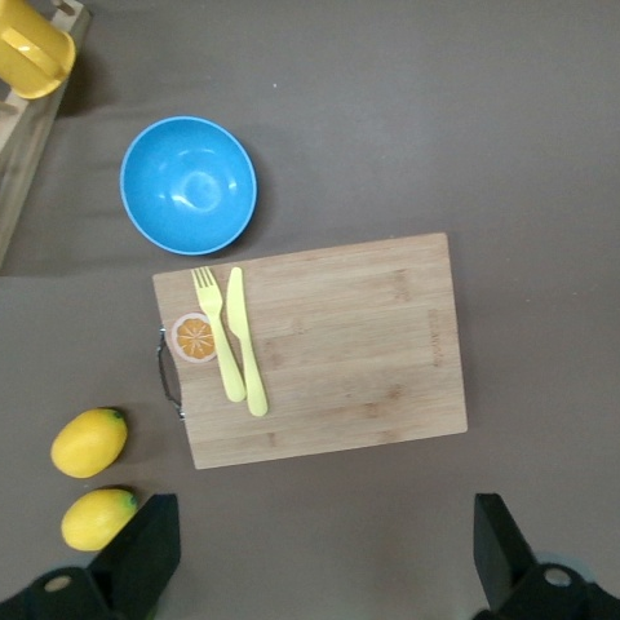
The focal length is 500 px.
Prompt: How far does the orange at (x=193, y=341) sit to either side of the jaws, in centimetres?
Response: 17.8 centimetres left

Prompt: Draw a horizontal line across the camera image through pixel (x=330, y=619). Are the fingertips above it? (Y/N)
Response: Y

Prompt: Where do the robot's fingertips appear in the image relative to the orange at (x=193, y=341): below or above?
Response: below

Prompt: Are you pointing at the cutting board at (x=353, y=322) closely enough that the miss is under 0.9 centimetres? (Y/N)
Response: N

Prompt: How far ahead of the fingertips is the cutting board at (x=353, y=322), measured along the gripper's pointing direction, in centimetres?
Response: approximately 40.6 centimetres

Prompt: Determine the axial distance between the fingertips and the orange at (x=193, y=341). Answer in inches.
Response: approximately 15.8 inches

